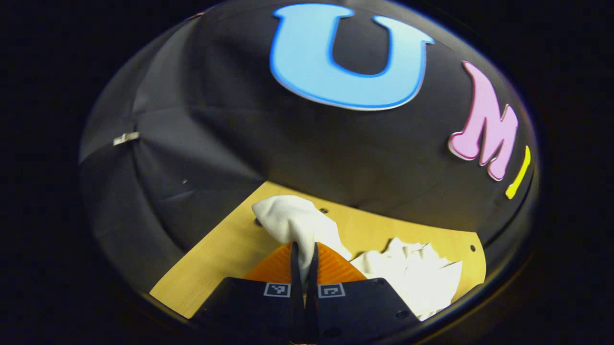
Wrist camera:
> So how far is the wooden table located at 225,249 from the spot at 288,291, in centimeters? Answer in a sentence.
The wooden table located at 225,249 and the spot at 288,291 are 31.6 cm apart.
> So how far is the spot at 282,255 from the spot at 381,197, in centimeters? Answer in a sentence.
The spot at 282,255 and the spot at 381,197 are 37.0 cm apart.
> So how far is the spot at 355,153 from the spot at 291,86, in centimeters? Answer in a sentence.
The spot at 355,153 and the spot at 291,86 are 20.8 cm apart.
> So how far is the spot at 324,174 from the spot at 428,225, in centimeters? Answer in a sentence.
The spot at 324,174 and the spot at 428,225 are 48.5 cm apart.
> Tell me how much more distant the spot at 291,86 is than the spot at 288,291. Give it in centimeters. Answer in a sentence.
The spot at 291,86 is farther from the camera than the spot at 288,291 by 18.9 cm.
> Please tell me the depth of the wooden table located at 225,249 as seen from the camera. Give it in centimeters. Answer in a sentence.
The image puts the wooden table located at 225,249 at a depth of 28.7 cm.
